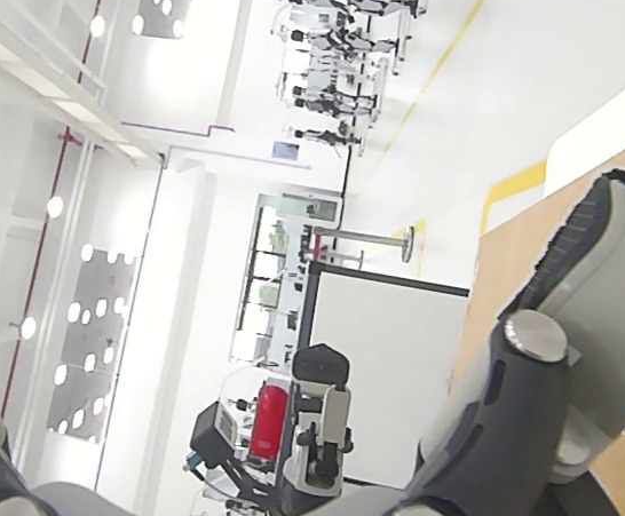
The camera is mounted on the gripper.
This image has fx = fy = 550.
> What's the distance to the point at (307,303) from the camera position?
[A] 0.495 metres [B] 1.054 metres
B
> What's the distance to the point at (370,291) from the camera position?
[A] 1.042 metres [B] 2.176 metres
A
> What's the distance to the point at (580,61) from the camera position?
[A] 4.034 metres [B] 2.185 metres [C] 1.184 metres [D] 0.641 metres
B
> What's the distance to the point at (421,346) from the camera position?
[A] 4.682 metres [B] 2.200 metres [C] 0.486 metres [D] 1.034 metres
D
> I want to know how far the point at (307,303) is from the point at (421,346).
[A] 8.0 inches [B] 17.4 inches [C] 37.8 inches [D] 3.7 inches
A
